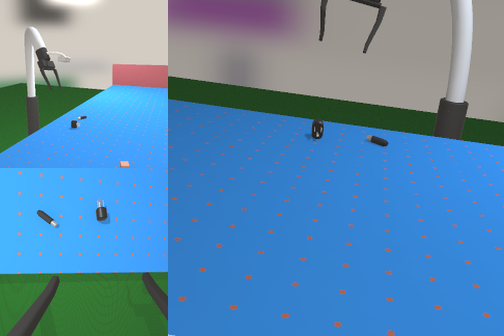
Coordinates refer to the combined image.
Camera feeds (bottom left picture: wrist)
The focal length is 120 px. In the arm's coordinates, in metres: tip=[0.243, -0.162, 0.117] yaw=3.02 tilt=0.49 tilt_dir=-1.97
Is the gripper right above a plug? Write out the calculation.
Plug: pixel (101, 212)
Going straight down, the gripper lands at: (90, 258)
Offset right in the picture ≈ 0.026 m
Offset up in the picture ≈ 0.106 m
Picture right, in the arm's axes = (cos(yaw), sin(yaw)) = (cos(3.02), sin(3.02)) = (-0.993, 0.121)
Picture up, in the arm's axes = (-sin(yaw), cos(yaw)) = (-0.121, -0.993)
Move = offset right × picture right + offset up × picture up = 0.026 × (-0.993, 0.121) + 0.106 × (-0.121, -0.993) = (-0.039, -0.102) m
Goal = tip + move = (0.243, -0.162) + (-0.039, -0.102) = (0.204, -0.264) m
Distance to move = √((-0.039)² + (-0.102)²) = 0.109 m
Lined up (within 0.02 m)? 0.109 ≥ 0.02, so no
